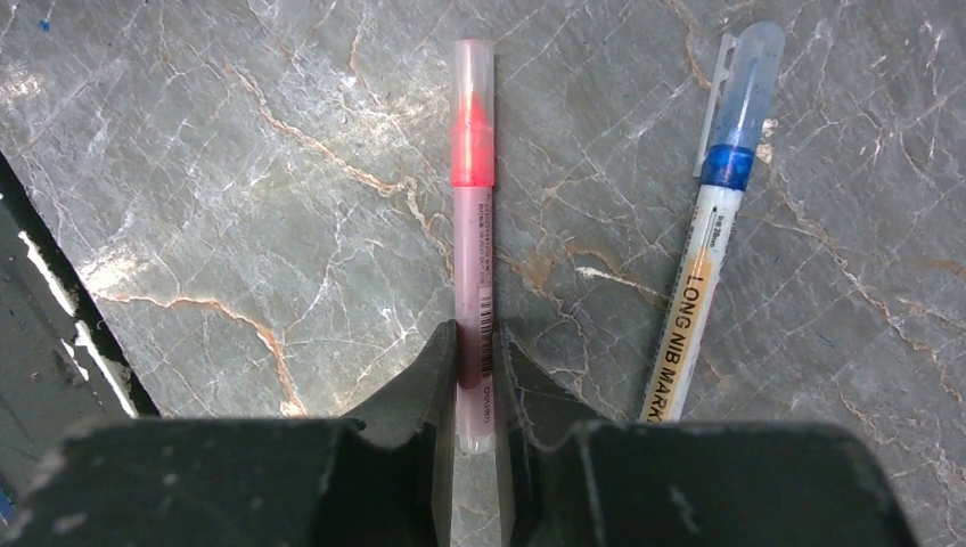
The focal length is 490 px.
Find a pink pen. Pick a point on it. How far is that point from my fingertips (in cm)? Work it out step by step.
Where the fingertips would meet: at (475, 330), depth ≈ 15.0 cm
Pink pen: at (471, 133), depth ≈ 13.3 cm
Ahead = object depth − fingertip depth = 13.3 − 15.0 = -1.7 cm
Right of the fingertips ≈ -0.1 cm
Down from the fingertips ≈ -5.5 cm
Distance = √(ahead² + right² + down²) = √((-1.7)² + (-0.1)² + (-5.5)²) = 5.8 cm
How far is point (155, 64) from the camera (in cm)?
14.6
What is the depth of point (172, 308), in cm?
15.9
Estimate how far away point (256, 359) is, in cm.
16.0
